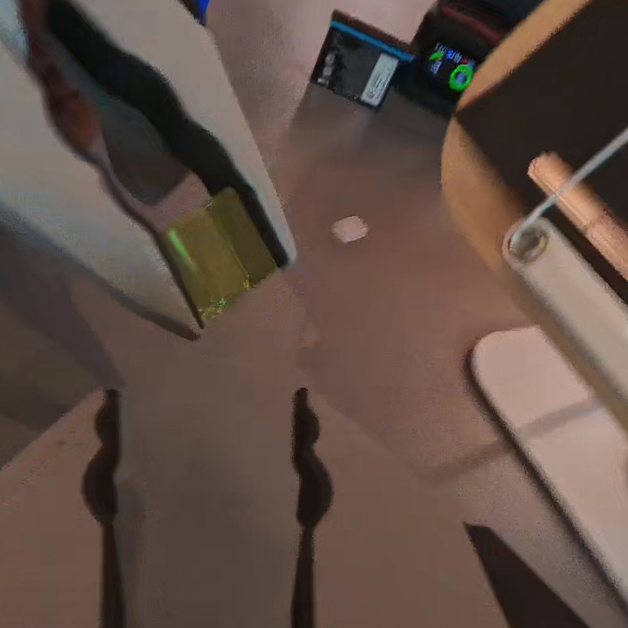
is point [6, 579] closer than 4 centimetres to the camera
no

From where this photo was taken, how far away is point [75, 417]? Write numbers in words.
eleven centimetres

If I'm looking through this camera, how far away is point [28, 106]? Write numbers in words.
fifteen centimetres

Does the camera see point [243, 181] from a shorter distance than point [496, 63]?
yes

